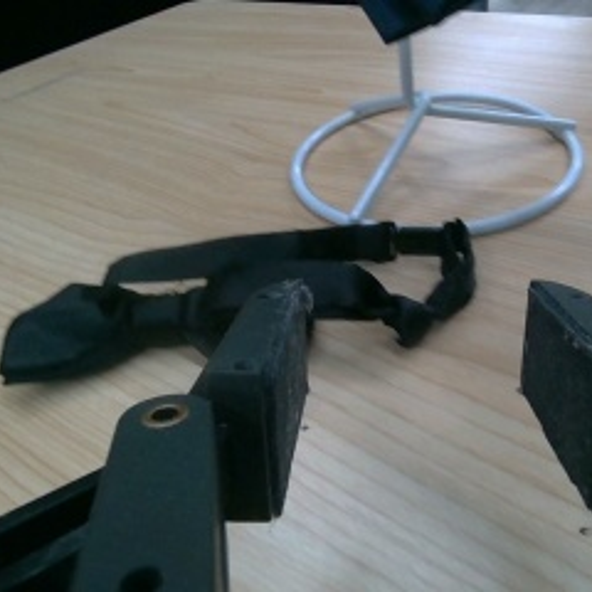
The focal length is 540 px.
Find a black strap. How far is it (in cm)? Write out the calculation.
Location: (97, 324)
Endpoints: (16, 319), (475, 277)
Apparent size = √((475 - 16)² + (319 - 277)²) = 461 px
Real size ≈ 14.9 cm
Distance from the camera = focal length × real size / apparent size = 540 × 14.9 / 461 = 17.5 cm
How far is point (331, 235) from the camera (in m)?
0.189
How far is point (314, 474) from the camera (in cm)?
14.0
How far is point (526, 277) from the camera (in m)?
0.189
